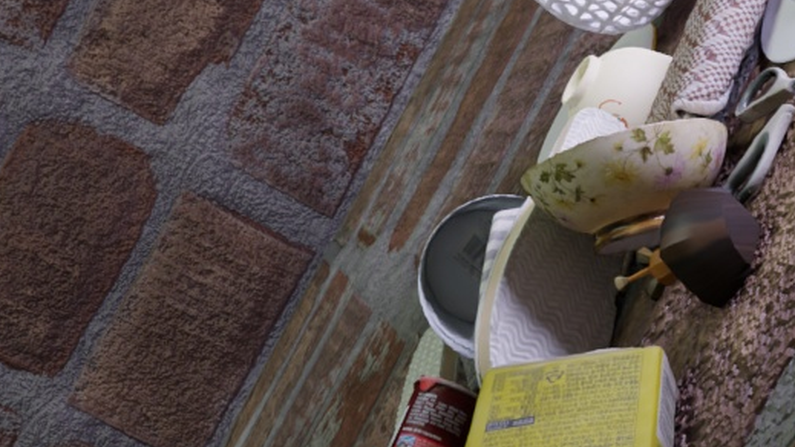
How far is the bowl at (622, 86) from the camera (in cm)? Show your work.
Edges: (565, 87), (661, 86)
True size across the line of sight ≈ 8.1 cm
Size in the image = √((661 − 565)² + (87 − 86)²) = 96 px
Focal length ≈ 1410 px
Depth = focal length × true size / size in the image = 1410 × 8.1 / 96 = 119.0 cm
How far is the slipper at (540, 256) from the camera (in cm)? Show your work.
Edges: (579, 112), (564, 357)
True size across the line of sight ≈ 17.9 cm
Size in the image = √((579 − 564)² + (357 − 112)²) = 245 px
Depth = focal length × true size / size in the image = 1410 × 17.9 / 245 = 103.0 cm
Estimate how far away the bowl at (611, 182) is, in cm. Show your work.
Edges: (528, 195), (727, 133)
True size across the line of sight ≈ 14.2 cm
Size in the image = √((727 − 528)² + (195 − 133)²) = 208 px
Depth = focal length × true size / size in the image = 1410 × 14.2 / 208 = 96.3 cm
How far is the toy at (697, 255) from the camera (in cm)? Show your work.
Edges: (615, 241), (761, 241)
True size across the line of sight ≈ 8.9 cm
Size in the image = 761 − 615 = 146 px
Depth = focal length × true size / size in the image = 1410 × 8.9 / 146 = 86.0 cm
